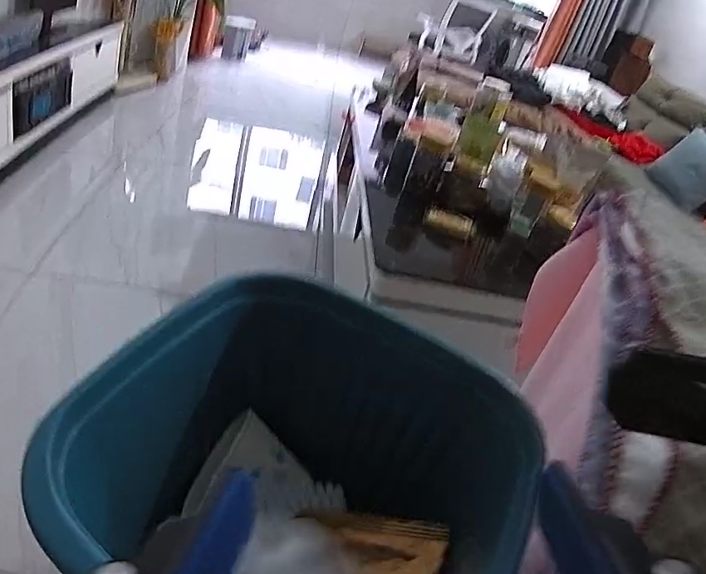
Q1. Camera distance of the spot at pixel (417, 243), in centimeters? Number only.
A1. 87

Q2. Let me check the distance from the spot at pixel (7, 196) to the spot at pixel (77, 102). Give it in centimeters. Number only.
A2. 69

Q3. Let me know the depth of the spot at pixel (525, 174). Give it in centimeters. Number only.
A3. 97

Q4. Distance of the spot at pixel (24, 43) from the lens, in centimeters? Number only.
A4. 148

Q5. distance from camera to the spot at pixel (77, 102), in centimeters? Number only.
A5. 185

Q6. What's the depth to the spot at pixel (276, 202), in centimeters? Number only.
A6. 167

